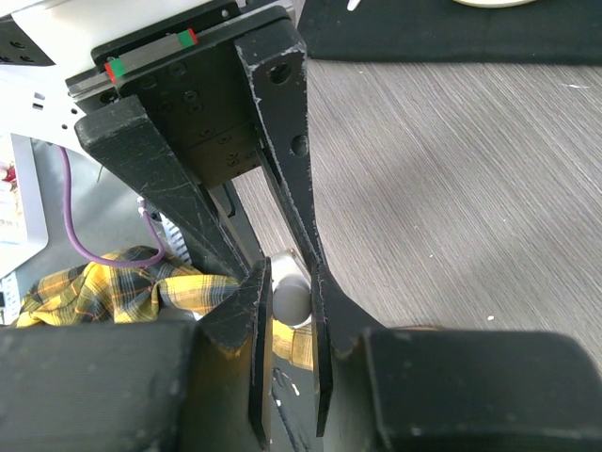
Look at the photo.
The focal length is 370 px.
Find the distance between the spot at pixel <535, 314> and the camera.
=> 33.6 cm or so.
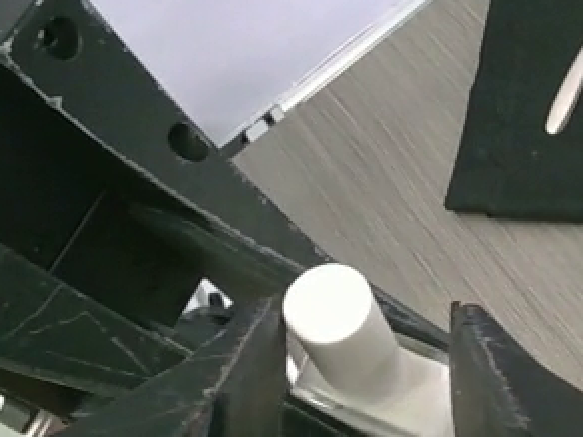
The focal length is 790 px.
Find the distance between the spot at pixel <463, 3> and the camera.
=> 64.0 cm or so.
